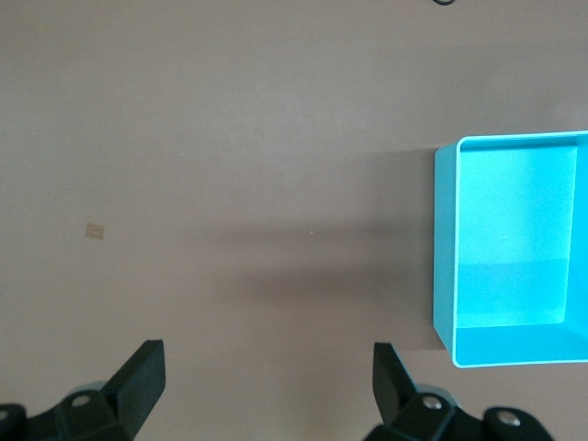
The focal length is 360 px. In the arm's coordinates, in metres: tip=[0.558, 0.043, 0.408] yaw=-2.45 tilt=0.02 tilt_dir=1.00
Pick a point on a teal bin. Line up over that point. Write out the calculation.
Teal bin: pixel (443, 249)
Going straight down, the gripper lands at: (293, 227)
Offset right in the picture ≈ 0.224 m
Offset up in the picture ≈ -0.029 m
Picture right, in the arm's axes = (cos(yaw), sin(yaw)) = (cos(-2.45), sin(-2.45)) = (-0.770, -0.638)
Picture up, in the arm's axes = (-sin(yaw), cos(yaw)) = (0.638, -0.770)
Move = offset right × picture right + offset up × picture up = 0.224 × (-0.770, -0.638) + (-0.029) × (0.638, -0.770) = (-0.191, -0.121) m
New position = tip + move = (0.558, 0.043) + (-0.191, -0.121) = (0.367, -0.078) m
Distance to move = √((-0.191)² + (-0.121)²) = 0.226 m
Already lined up (within 0.02 m)? 0.226 ≥ 0.02, so no
